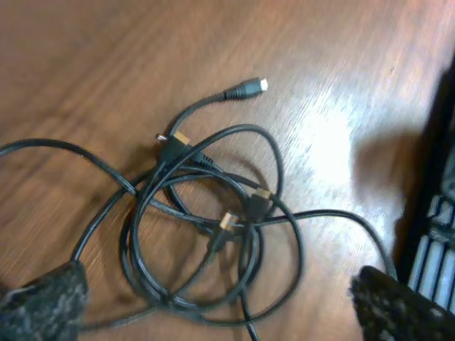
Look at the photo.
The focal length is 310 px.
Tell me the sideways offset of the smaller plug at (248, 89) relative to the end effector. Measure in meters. 0.021m right or so.
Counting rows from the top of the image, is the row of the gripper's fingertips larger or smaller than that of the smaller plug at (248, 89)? The row number is larger for the gripper's fingertips.
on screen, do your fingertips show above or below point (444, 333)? The fingertips appear above point (444, 333) in the photo.
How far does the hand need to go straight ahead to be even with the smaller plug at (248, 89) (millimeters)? Roughly 234mm.
